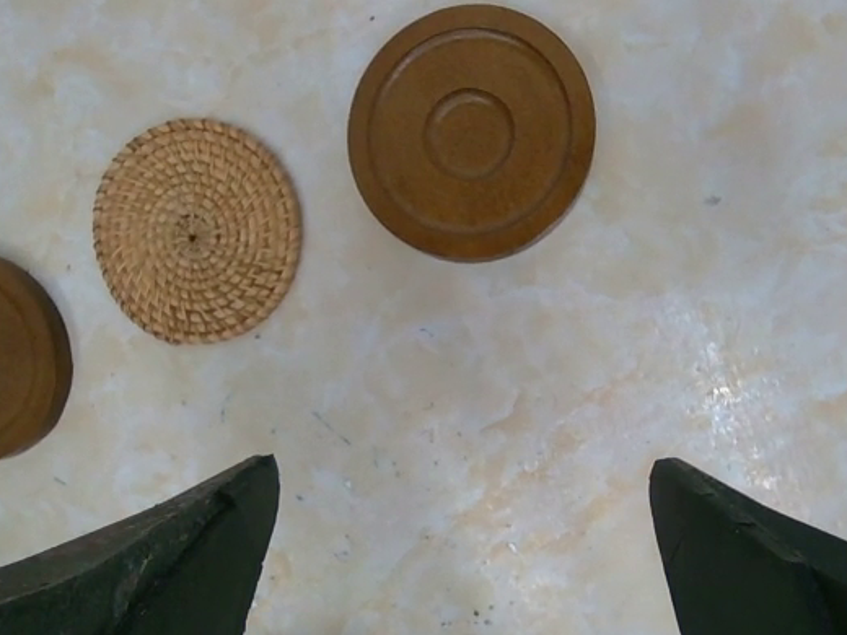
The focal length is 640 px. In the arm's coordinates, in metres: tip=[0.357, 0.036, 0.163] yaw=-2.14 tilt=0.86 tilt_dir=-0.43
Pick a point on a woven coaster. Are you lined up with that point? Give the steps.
Woven coaster: at (196, 207)
Spot straight below the gripper: (520, 418)
Offset right in the picture ~ -0.153 m
Offset up in the picture ~ 0.099 m
Picture right, in the arm's axes = (cos(yaw), sin(yaw)) = (cos(-2.14), sin(-2.14)) = (-0.539, -0.842)
Picture up, in the arm's axes = (-sin(yaw), cos(yaw)) = (0.842, -0.539)
Move = offset right * picture right + offset up * picture up = -0.153 * (-0.539, -0.842) + 0.099 * (0.842, -0.539) = (0.166, 0.075) m
Goal = tip + move = (0.357, 0.036) + (0.166, 0.075) = (0.523, 0.111) m
Length of the move = sqrt(0.166**2 + 0.075**2) = 0.182 m
Lined up (within 0.02 m)? 0.182 >= 0.02, so no
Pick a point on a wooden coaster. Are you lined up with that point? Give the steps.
Wooden coaster: at (471, 132)
Spot straight below the gripper: (520, 418)
Offset right in the picture ~ -0.021 m
Offset up in the picture ~ 0.127 m
Picture right, in the arm's axes = (cos(yaw), sin(yaw)) = (cos(-2.14), sin(-2.14)) = (-0.539, -0.842)
Picture up, in the arm's axes = (-sin(yaw), cos(yaw)) = (0.842, -0.539)
Move = offset right * picture right + offset up * picture up = -0.021 * (-0.539, -0.842) + 0.127 * (0.842, -0.539) = (0.118, -0.051) m
Goal = tip + move = (0.357, 0.036) + (0.118, -0.051) = (0.475, -0.015) m
Length of the move = sqrt(0.118**2 + (-0.051)**2) = 0.129 m
Lined up (within 0.02 m)? 0.129 >= 0.02, so no
